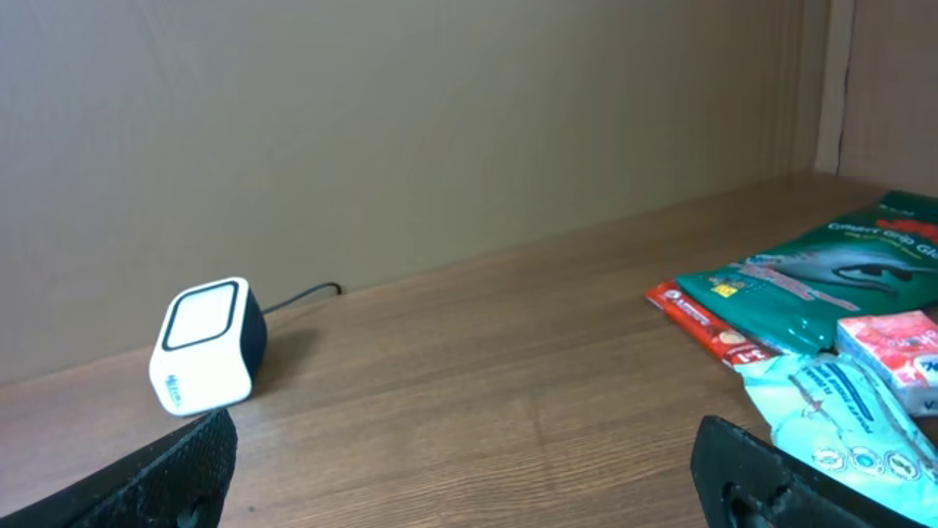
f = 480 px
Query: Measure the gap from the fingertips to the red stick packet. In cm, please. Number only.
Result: 35.2
